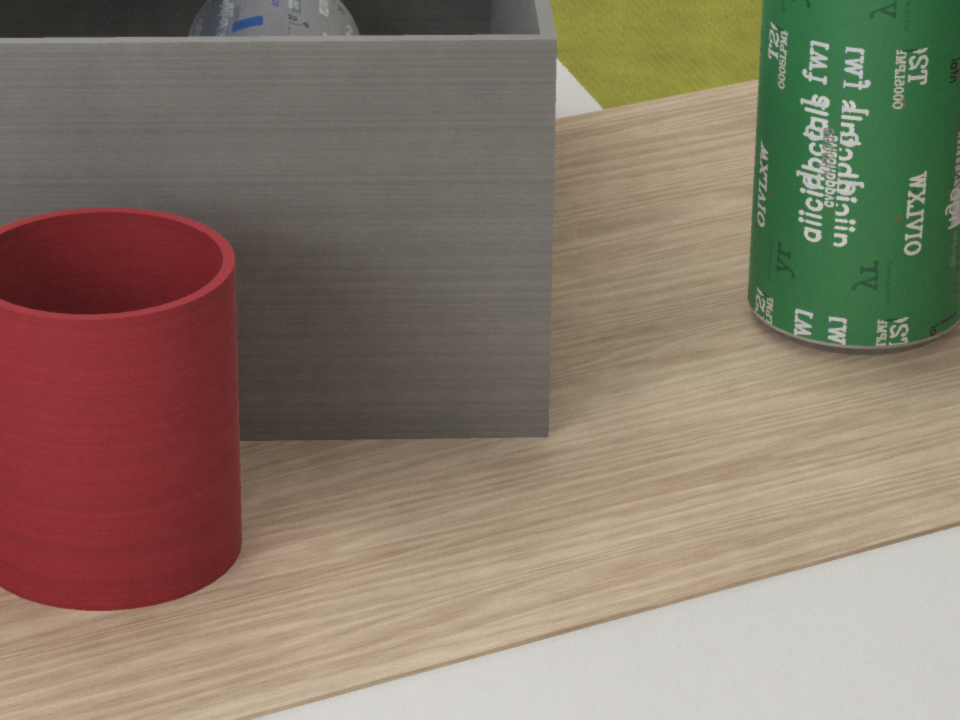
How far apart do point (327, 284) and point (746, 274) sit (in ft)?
0.586

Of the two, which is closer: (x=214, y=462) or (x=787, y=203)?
(x=214, y=462)

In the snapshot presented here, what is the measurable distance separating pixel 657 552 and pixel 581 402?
90mm

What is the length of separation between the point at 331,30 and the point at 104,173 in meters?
0.195

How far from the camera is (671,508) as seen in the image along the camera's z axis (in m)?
0.892

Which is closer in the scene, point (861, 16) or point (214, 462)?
point (214, 462)

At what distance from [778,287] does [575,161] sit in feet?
0.503

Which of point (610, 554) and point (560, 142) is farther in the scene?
point (560, 142)

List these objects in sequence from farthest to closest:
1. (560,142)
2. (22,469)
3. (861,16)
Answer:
(560,142)
(861,16)
(22,469)

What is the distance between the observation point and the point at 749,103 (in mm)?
1164

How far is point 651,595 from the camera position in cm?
84.9

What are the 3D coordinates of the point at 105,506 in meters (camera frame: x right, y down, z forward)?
(-0.095, 0.037, 0.826)

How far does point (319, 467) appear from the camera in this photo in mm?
912

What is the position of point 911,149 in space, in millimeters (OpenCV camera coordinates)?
(125, -61, 948)

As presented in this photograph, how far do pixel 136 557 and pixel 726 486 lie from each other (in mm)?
171

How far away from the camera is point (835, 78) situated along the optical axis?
94.0cm

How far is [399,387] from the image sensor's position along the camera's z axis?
920 mm

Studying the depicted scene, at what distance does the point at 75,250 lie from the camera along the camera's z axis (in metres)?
0.866

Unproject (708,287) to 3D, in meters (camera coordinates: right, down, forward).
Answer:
(0.071, -0.023, 1.022)

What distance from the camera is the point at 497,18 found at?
43.32 inches

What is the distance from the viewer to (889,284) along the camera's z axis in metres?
0.965

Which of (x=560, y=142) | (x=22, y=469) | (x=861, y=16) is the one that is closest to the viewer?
(x=22, y=469)

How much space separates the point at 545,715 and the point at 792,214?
0.225 meters
